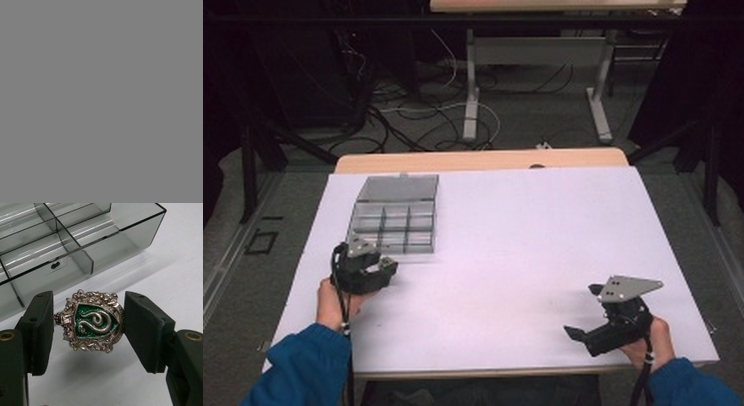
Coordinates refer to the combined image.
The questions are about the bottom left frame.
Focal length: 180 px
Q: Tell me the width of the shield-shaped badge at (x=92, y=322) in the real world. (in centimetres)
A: 3.5 centimetres
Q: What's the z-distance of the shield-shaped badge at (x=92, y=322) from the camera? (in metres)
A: 0.090 metres
